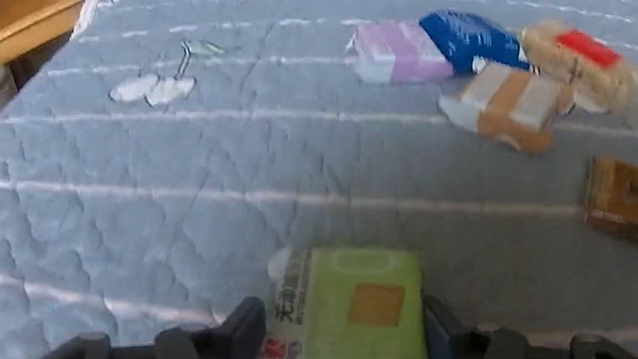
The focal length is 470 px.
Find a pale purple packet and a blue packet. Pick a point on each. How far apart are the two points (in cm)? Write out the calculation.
Pale purple packet: at (395, 51), depth ≈ 25.8 cm
Blue packet: at (463, 38), depth ≈ 25.6 cm
Offset in the image plane ≈ 4.2 cm
Depth offset = 25.8 - 25.6 = 0.2 cm
Total distance = sqrt(offset in the image plane^2 + depth offset^2) = sqrt(4.2^2 + 0.2^2) = 4.2 cm
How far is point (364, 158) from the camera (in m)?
0.214
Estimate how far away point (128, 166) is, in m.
0.220
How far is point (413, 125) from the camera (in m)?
0.231
